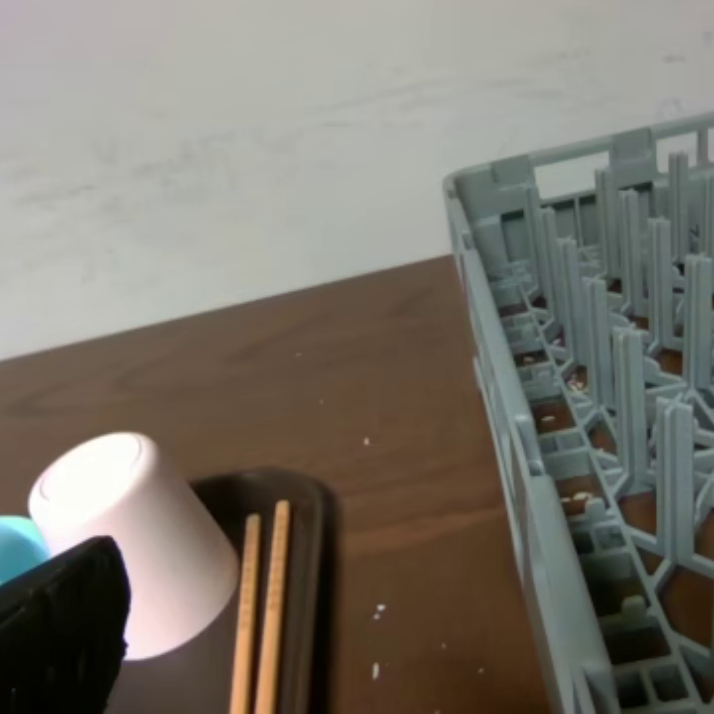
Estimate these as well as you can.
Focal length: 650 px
Q: If this photo were cropped to just its left half, would most of the white cup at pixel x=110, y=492 survive the crop? Return JSON.
A: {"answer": "yes"}
Q: Where, right or left, would the black tray at pixel x=181, y=681 be in a left-right mirrored copy of the picture? Return JSON.
A: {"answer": "right"}
